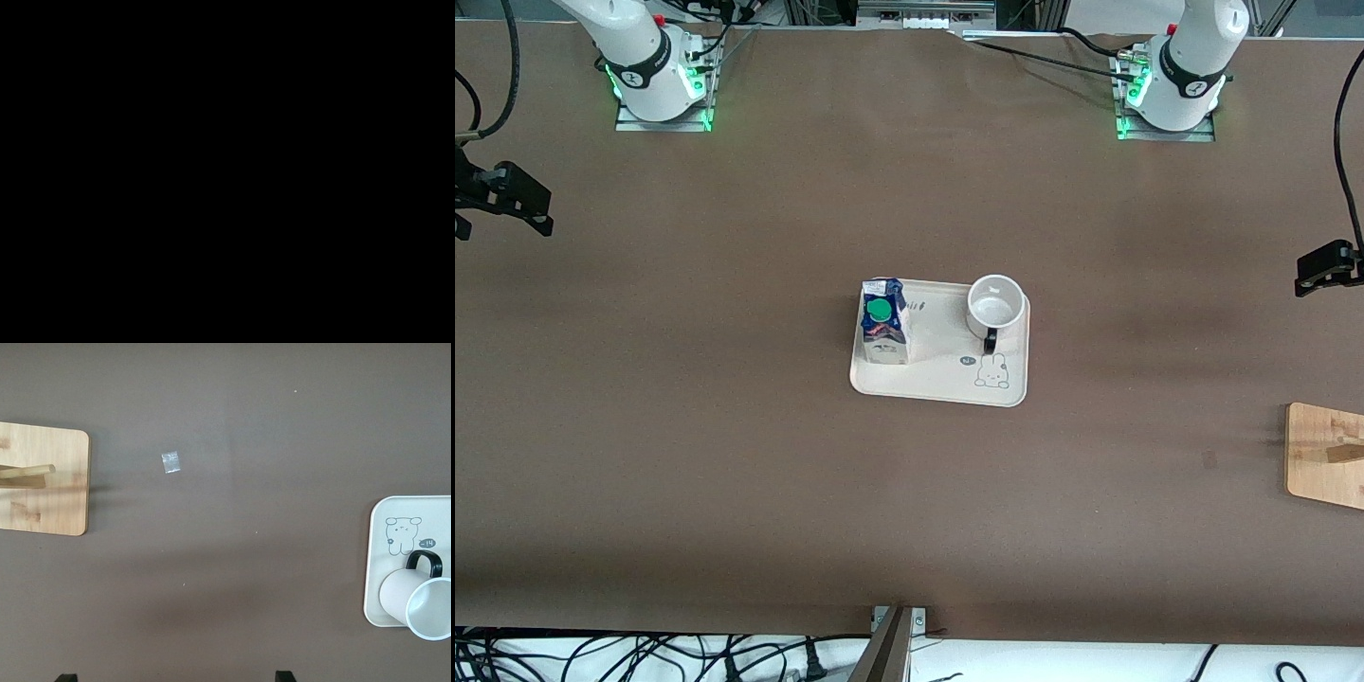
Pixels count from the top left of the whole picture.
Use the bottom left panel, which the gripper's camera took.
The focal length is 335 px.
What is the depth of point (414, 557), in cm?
53.3
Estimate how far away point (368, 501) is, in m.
0.534
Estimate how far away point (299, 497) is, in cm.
53.0
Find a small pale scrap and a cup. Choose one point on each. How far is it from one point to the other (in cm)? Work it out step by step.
Small pale scrap: pixel (171, 461), depth: about 51.6 cm
Cup: pixel (429, 601), depth: about 54.8 cm
Offset across the image: about 47.9 cm
Depth offset = 54.8 - 51.6 = 3.2 cm
Straight-line distance = sqrt(offset across the image^2 + depth offset^2) = sqrt(47.9^2 + 3.2^2) = 48.0 cm
